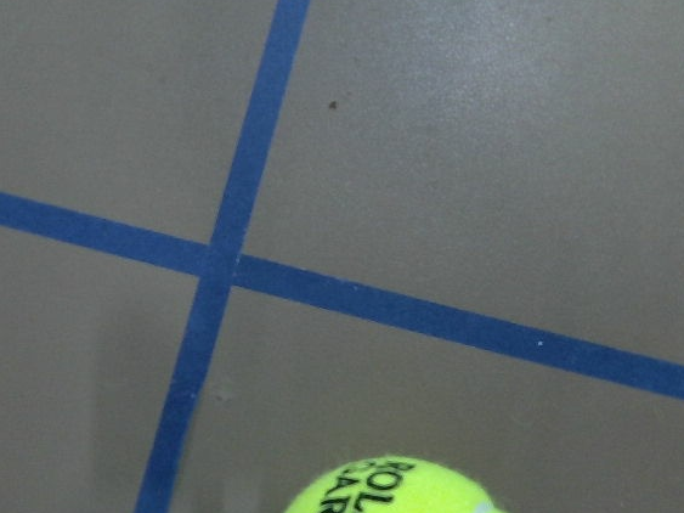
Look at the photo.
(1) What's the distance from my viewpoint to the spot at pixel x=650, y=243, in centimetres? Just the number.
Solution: 17.4
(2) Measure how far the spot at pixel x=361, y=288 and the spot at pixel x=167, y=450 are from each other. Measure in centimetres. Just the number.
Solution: 7.6
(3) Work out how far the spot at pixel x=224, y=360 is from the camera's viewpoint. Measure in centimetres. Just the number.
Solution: 16.9
